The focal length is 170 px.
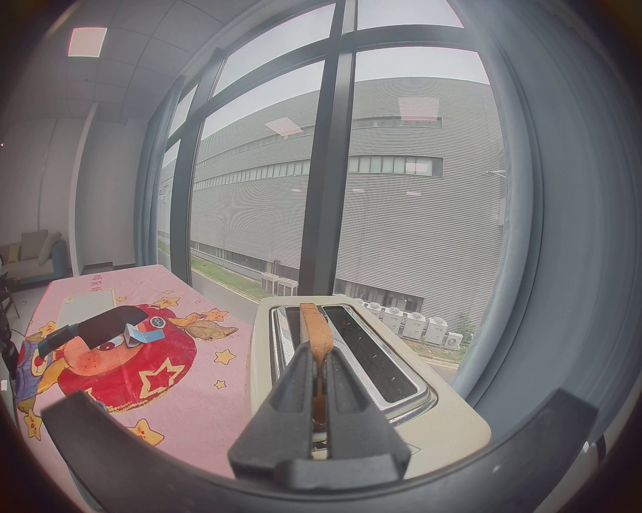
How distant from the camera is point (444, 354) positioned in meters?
0.506

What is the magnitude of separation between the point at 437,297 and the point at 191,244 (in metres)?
1.866

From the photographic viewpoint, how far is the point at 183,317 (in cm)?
36.3

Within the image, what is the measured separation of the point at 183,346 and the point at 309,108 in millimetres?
1056

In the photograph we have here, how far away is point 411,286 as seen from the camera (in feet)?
1.846

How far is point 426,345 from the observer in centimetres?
54.0

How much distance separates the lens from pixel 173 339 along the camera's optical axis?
27.7 cm

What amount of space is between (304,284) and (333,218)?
264 mm

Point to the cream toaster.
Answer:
[373,373]

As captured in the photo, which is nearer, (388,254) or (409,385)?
(409,385)

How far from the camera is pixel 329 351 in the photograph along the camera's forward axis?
8.2 cm

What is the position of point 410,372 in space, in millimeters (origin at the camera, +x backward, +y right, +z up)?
(-100, 64, -83)

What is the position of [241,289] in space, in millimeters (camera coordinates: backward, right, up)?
(-1065, -508, -219)

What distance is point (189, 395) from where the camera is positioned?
175 mm

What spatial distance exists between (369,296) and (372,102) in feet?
2.607

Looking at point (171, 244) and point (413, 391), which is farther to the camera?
point (171, 244)

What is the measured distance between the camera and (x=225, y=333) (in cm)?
34.7
